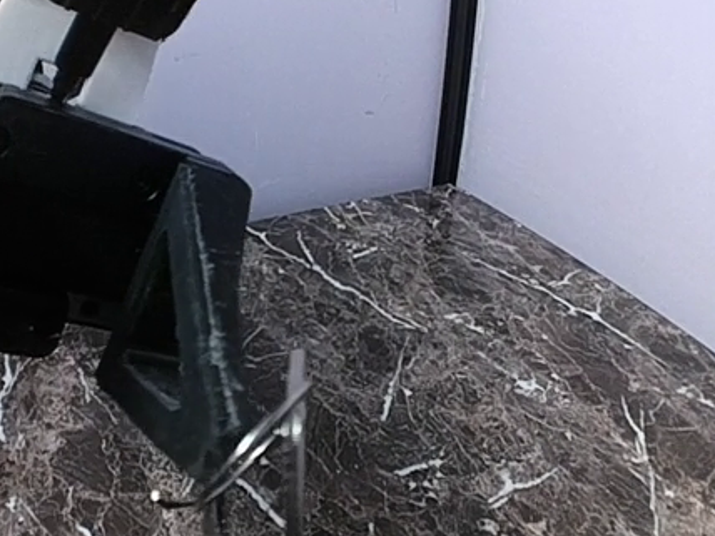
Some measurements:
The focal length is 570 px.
The spot at pixel (555, 273) — depth in mm? Answer: Roughly 675 millimeters from the viewpoint.
Work out which of the spot at pixel (502, 217) and the spot at pixel (659, 256) is closer to the camera. Answer: The spot at pixel (659, 256), I think.
How far does the camera sit from the spot at pixel (649, 102) in mm? Answer: The spot at pixel (649, 102) sits about 607 millimeters away.
Distance from camera to the spot at pixel (577, 122): does it exceed 550 millimeters? Write 1 for yes and 0 for no. Answer: 1
Depth estimate for the spot at pixel (710, 401), please. Answer in mm. Answer: I'd say 484 millimeters.
Please tell me the depth of the spot at pixel (376, 256) as seen from the camera. Answer in mm. Answer: The camera is 670 millimeters from the spot at pixel (376, 256).
